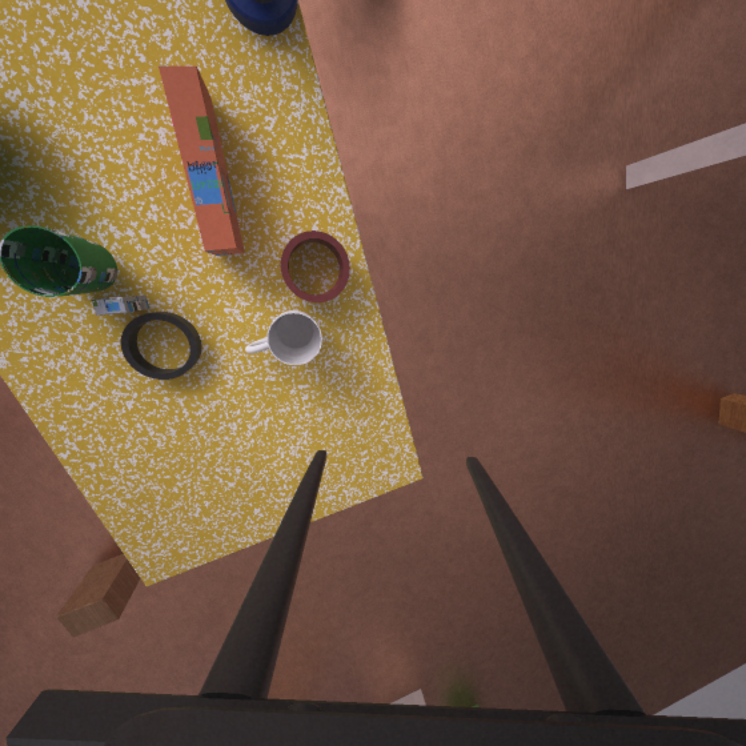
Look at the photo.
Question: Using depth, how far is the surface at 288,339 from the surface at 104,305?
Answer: 23 cm

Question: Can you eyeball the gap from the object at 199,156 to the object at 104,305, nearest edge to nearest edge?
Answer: 11 cm

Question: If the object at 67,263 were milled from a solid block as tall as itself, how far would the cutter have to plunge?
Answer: 8 cm

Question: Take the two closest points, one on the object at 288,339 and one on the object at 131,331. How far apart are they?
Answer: 7 cm

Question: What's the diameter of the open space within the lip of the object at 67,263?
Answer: 7 cm

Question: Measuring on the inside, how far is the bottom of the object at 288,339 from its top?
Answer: 8 cm

